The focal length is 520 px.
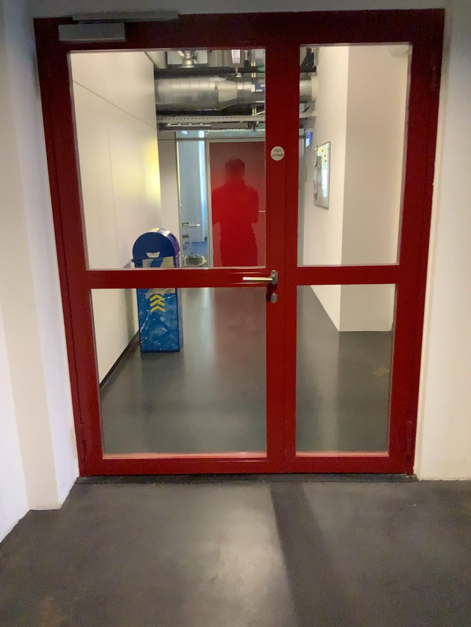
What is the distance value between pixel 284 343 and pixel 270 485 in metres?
0.73

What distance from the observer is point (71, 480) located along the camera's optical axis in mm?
2646

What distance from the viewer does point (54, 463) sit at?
244cm

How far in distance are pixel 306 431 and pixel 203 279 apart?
50.7 inches

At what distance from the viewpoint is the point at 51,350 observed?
2.45m

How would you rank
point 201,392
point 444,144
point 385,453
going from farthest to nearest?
1. point 201,392
2. point 385,453
3. point 444,144

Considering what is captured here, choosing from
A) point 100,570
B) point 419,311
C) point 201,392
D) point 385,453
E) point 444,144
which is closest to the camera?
point 100,570

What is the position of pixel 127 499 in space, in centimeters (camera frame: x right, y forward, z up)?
(-53, 254, -91)

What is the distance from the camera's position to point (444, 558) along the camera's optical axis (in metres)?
2.11

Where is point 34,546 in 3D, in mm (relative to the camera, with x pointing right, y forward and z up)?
(-860, 2227, -1000)

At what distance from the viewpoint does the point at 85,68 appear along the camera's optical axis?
369 cm

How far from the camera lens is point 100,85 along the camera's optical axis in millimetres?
3875

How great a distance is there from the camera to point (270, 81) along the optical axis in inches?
89.4

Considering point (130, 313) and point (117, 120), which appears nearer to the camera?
point (117, 120)

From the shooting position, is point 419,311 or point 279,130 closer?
point 279,130

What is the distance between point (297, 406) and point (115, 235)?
2017 mm

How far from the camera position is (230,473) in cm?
271

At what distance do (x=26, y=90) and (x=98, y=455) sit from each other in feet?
5.76

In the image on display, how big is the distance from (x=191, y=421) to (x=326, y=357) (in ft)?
4.85

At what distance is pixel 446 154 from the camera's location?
2.29m

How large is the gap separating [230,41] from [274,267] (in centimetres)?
99

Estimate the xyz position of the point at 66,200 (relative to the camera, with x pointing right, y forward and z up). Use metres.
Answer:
(-0.78, 2.41, 0.51)

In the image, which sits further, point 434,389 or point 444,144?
point 434,389
